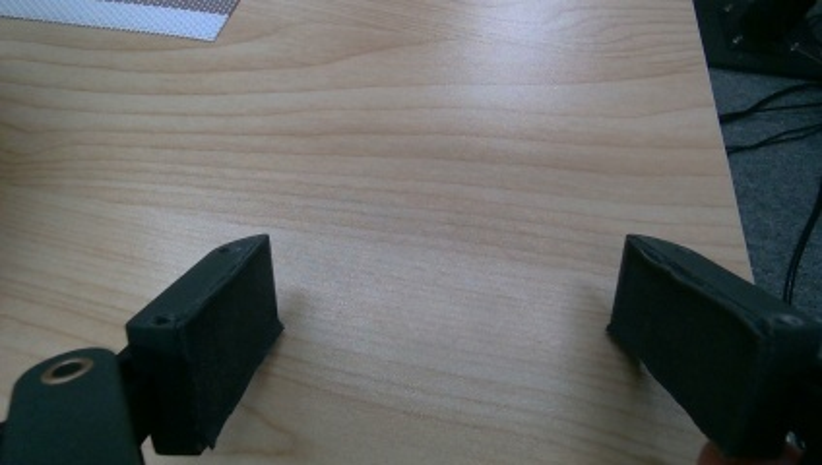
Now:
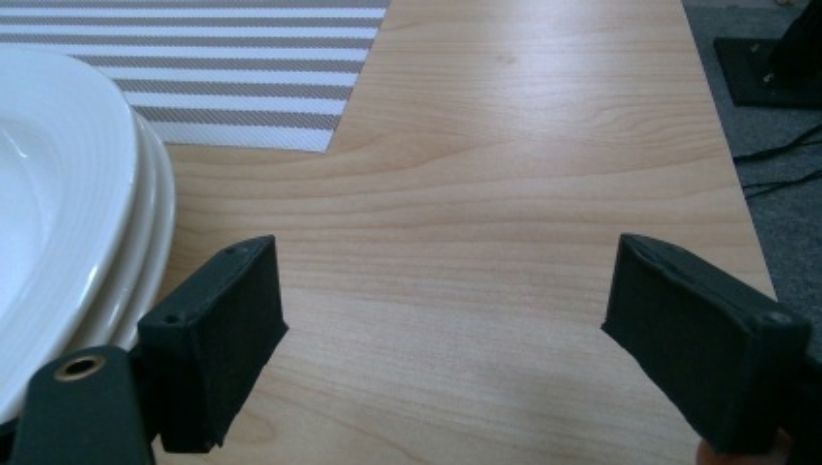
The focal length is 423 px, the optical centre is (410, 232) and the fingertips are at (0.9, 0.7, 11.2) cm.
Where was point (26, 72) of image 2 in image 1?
out of view
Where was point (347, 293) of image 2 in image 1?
[217, 214]
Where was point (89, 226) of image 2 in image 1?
out of view
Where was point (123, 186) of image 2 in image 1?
out of view
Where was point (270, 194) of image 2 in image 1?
[133, 88]
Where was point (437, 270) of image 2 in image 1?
[335, 189]
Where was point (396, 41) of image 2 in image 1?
out of view
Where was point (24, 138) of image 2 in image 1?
out of view
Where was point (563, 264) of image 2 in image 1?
[496, 188]
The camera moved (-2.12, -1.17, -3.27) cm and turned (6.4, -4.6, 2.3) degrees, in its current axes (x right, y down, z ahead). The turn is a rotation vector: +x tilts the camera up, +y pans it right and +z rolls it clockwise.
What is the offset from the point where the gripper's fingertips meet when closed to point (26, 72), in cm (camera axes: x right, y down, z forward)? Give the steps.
Match in image 1: out of view, so can't triangulate
Depth ~ 16.0 cm
Right of the camera = (x - centre x) * depth / focal length = (26 - 410) * 16.0 / 423 = -14.5 cm
Down from the camera = (y - centre y) * depth / focal length = (72 - 232) * 16.0 / 423 = -6.1 cm
From the fingertips = (right, down, depth) - fingertips = (-14.5, -6.1, 16.0) - (0.9, 0.7, 11.2) = (-15.4, -6.8, 4.8) cm
Would the fingertips close on that exact spot? no
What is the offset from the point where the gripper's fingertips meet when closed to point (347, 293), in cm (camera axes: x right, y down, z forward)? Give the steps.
Match in image 1: (217, 214)
Lens distortion: small
Corrected for the turn = (217, 214) rotated by (-6.4, 4.6, -2.3) degrees = (257, 268)
Disparity in x = 257 - 347 = -90 px
Pixels from centre = 257 - 410 = -153 px
Depth = (focal length * move right - pixels from centre * move ahead) / disparity = (423 * (-2.12) - (-153) * (-3.27)) / (-90) = (-896.76 - 500.31) / (-90) = -1397.07 / (-90) = 15.5 cm
Right of the camera = (x - centre x) * depth / focal length = (347 - 410) * 15.5 / 423 = -2.3 cm
Down from the camera = (y - centre y) * depth / focal length = (293 - 232) * 15.5 / 423 = 2.2 cm
From the fingertips = (right, down, depth) - fingertips = (-2.3, 2.2, 15.5) - (0.9, 0.7, 11.2) = (-3.2, 1.5, 4.3) cm
Would the fingertips close on that exact spot? no
